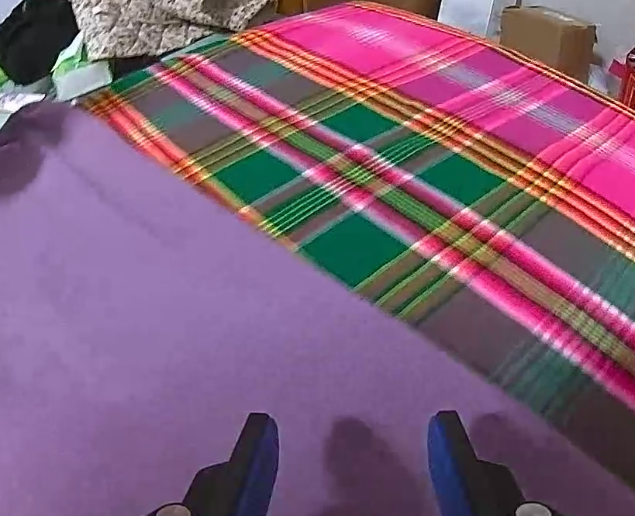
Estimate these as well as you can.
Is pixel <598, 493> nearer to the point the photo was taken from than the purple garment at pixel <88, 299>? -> yep
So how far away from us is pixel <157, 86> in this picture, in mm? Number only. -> 353
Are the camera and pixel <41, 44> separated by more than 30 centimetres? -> yep
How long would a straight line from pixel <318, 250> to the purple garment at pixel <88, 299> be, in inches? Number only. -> 4.2
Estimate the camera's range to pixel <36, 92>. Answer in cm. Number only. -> 72.6
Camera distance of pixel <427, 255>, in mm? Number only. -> 209
